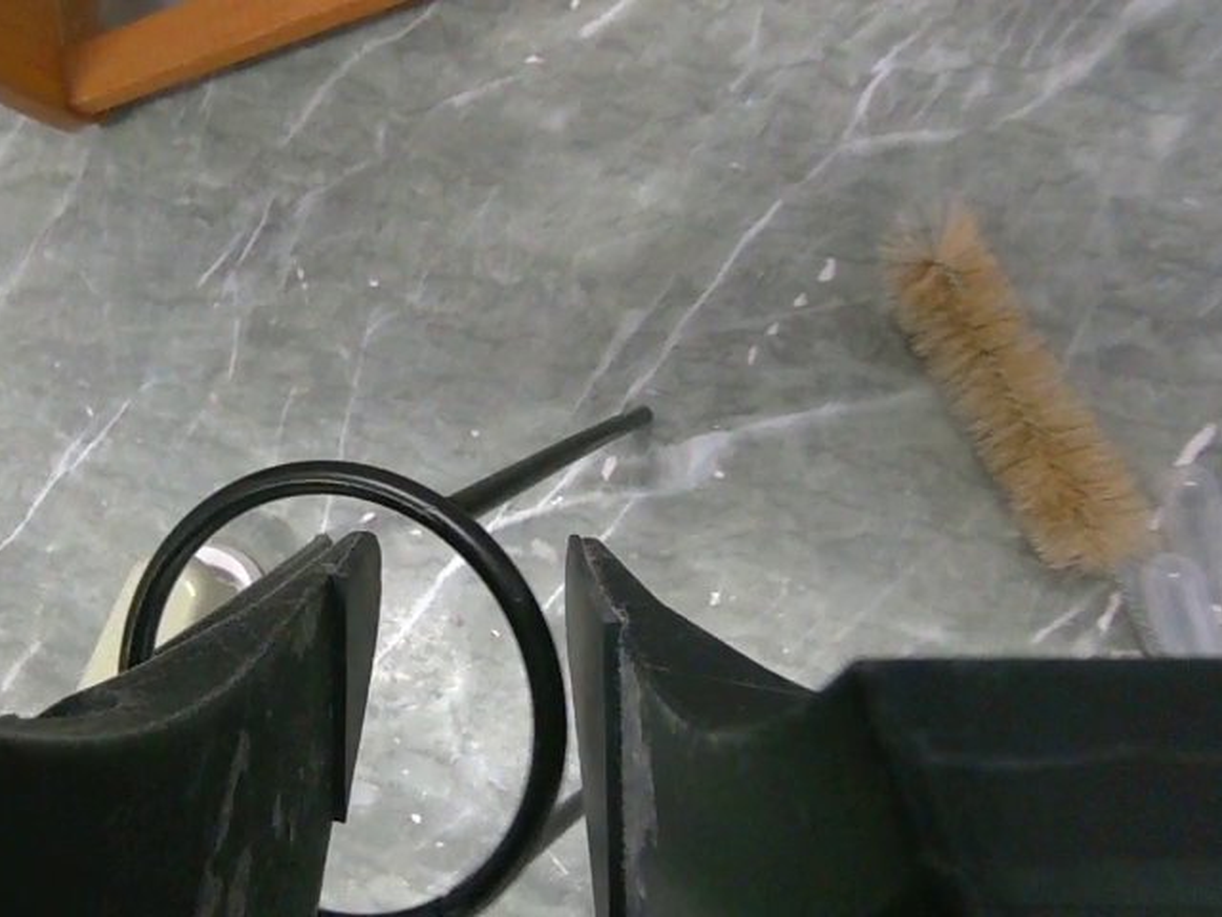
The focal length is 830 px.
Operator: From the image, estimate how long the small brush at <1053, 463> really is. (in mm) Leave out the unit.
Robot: 100
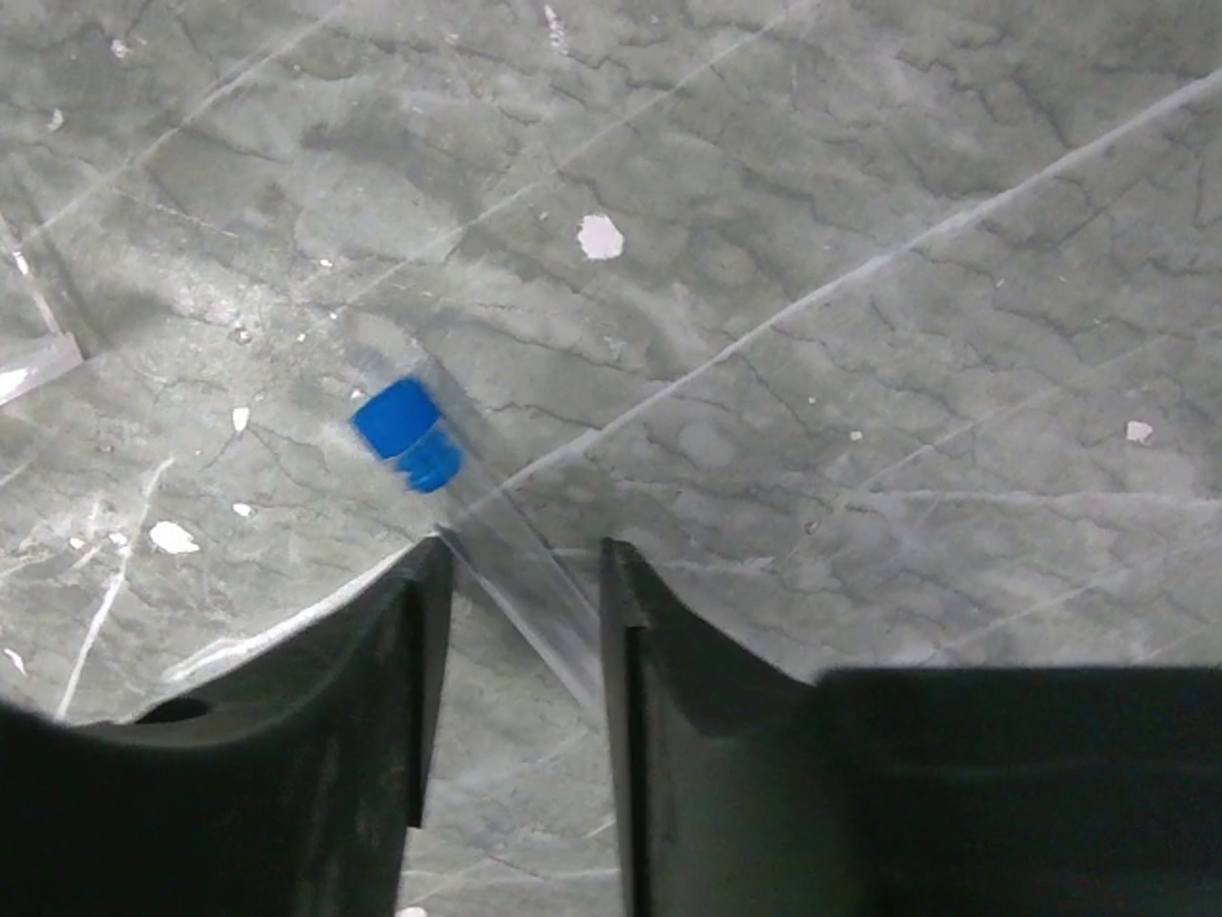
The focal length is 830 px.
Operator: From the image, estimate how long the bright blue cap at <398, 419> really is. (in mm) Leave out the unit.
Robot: 19
